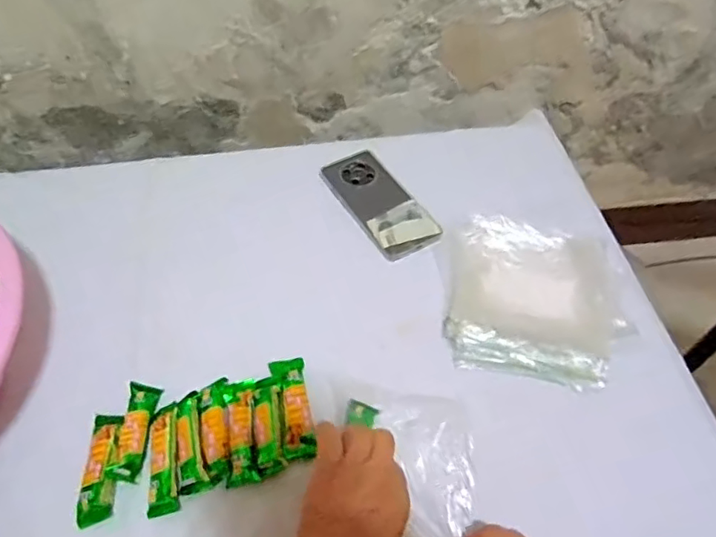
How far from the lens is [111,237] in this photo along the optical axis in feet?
2.085

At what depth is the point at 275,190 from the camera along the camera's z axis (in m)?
0.695

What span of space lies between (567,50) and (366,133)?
0.323 metres

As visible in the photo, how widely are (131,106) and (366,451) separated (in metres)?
0.634

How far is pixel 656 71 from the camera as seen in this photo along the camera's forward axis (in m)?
0.941

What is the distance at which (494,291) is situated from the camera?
0.612m

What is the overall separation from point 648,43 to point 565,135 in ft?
0.603

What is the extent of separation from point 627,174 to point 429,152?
0.588m

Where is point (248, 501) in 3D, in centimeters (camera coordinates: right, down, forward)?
(-9.2, 19.6, 47.6)

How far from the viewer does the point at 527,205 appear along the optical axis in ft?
2.186

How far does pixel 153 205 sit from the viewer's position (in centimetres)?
66.5

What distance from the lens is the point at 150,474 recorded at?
47.3 centimetres

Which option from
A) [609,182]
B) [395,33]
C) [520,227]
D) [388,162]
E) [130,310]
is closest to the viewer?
[130,310]

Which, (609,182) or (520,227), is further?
(609,182)

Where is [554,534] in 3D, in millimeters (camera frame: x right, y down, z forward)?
(172, 234, 519)

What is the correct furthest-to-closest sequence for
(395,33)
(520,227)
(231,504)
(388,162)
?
1. (395,33)
2. (388,162)
3. (520,227)
4. (231,504)

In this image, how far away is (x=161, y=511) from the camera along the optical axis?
1.515 ft

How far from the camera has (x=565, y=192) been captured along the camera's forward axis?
0.679m

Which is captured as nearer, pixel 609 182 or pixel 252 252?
pixel 252 252

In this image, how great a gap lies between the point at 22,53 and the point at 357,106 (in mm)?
475

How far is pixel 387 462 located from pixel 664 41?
79.4 cm

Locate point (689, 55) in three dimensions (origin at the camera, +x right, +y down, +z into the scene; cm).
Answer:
(50.7, -32.7, 92.4)

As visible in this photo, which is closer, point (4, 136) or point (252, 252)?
point (252, 252)
